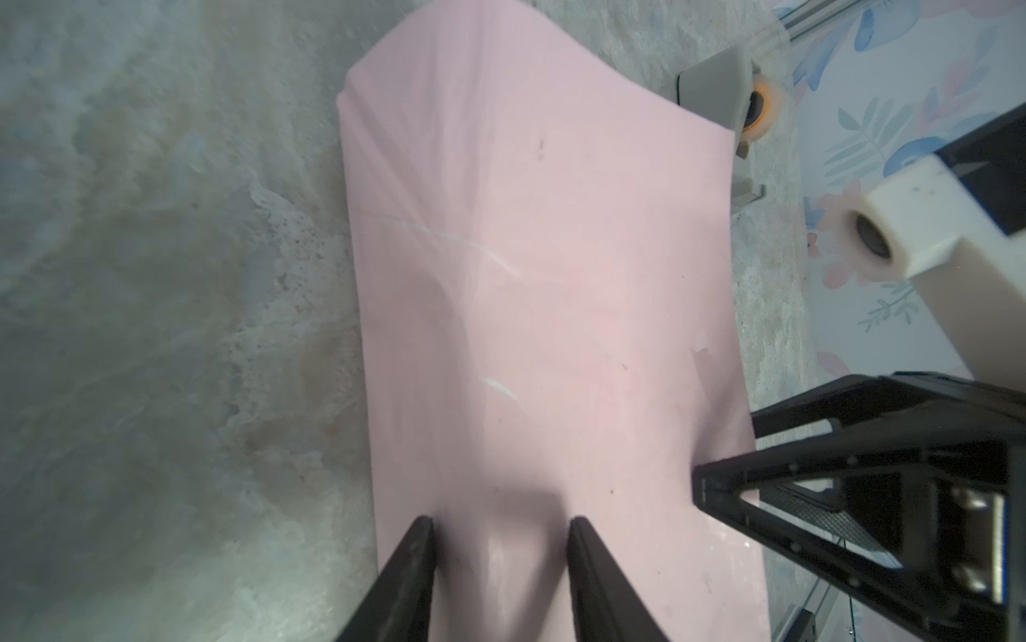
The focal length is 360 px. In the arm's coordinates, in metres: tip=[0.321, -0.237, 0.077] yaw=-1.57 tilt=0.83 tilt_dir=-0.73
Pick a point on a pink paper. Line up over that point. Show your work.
Pink paper: at (539, 188)
Where the gripper would land: (502, 537)
Offset right in the image ≈ 0.004 m
Offset up in the image ≈ 0.086 m
Image right, in the arm's axes = (cos(yaw), sin(yaw)) = (cos(-1.57), sin(-1.57)) = (0.001, -1.000)
Image up, in the arm's axes = (-sin(yaw), cos(yaw)) = (1.000, 0.001)
Move = offset right * image right + offset up * image up = 0.004 * (0.001, -1.000) + 0.086 * (1.000, 0.001) = (0.086, -0.004) m
Target = tip + move = (0.321, -0.237) + (0.086, -0.004) = (0.407, -0.241) m
Length of the move = sqrt(0.086^2 + (-0.004)^2) = 0.086 m
Lined up before moving (within 0.02 m)? 0.086 >= 0.02, so no
